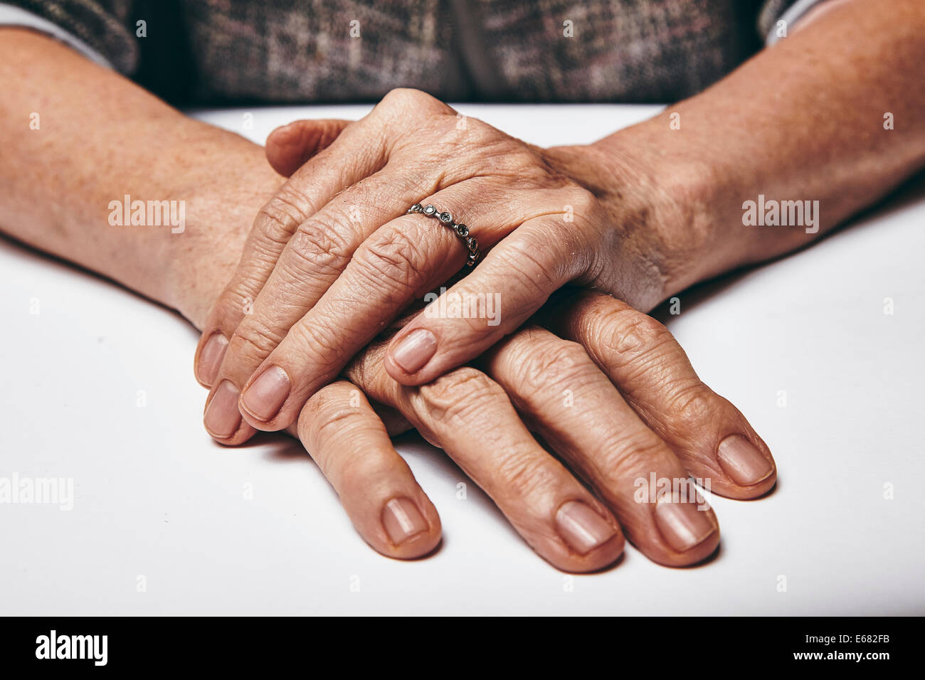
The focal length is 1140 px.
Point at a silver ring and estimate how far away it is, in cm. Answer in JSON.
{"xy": [454, 227], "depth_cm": 25.3}
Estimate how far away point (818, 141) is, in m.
0.32
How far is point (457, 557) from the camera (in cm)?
22.3
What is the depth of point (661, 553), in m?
0.22
